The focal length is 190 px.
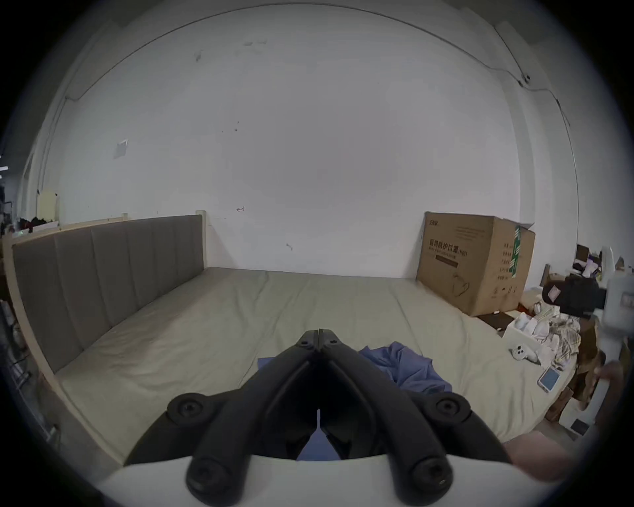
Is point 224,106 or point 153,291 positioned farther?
point 224,106

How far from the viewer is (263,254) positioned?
1190 mm

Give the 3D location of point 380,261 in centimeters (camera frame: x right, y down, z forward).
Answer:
(43.0, 5.1, 123.8)

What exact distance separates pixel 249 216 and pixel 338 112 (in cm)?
90.9

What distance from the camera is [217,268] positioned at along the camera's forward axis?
3.766 feet

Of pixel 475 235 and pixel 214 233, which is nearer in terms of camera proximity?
pixel 475 235

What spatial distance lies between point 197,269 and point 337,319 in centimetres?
90.4

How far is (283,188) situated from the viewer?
3.641 ft

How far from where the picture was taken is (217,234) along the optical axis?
1144mm

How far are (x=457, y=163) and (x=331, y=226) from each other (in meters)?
1.15

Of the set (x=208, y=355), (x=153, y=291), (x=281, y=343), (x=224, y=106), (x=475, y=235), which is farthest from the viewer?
(x=224, y=106)

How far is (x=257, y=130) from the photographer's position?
1.01m

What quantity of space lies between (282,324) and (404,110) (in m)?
1.54

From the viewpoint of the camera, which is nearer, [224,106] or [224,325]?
[224,325]

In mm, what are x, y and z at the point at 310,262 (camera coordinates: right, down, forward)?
(-46, 53, 1216)

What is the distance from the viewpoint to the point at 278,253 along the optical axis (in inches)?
46.97

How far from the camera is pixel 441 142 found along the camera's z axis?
3.476 ft

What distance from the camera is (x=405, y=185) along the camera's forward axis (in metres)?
1.13

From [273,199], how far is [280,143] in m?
0.37

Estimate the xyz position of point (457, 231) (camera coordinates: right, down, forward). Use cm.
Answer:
(78.7, -13.1, 86.5)

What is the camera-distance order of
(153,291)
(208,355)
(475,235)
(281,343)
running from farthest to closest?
(475,235) > (153,291) > (281,343) > (208,355)

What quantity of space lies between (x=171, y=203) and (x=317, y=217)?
3.547ft

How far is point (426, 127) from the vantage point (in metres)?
1.04
